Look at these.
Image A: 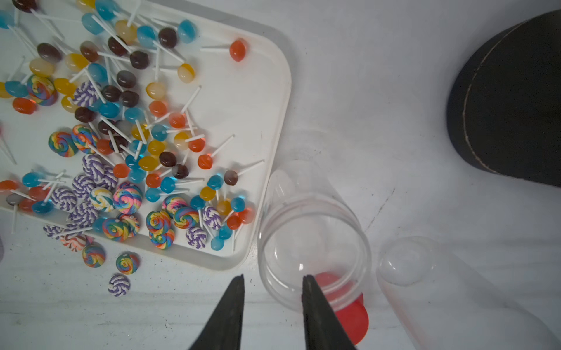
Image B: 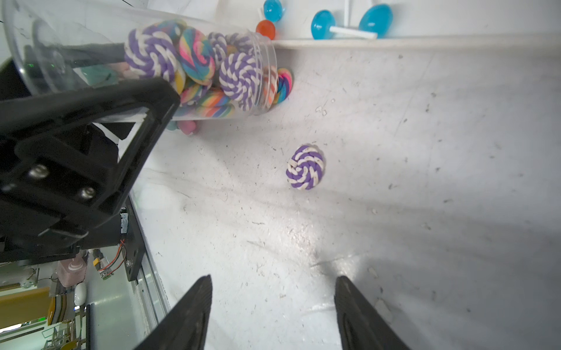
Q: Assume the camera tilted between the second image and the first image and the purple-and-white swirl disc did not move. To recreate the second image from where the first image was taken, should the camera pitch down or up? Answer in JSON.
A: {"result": "down"}
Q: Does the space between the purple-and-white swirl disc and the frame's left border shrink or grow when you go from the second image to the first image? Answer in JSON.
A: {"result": "shrink"}
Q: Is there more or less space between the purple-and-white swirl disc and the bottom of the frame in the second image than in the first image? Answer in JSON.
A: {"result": "more"}
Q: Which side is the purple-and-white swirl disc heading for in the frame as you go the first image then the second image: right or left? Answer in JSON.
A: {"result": "right"}
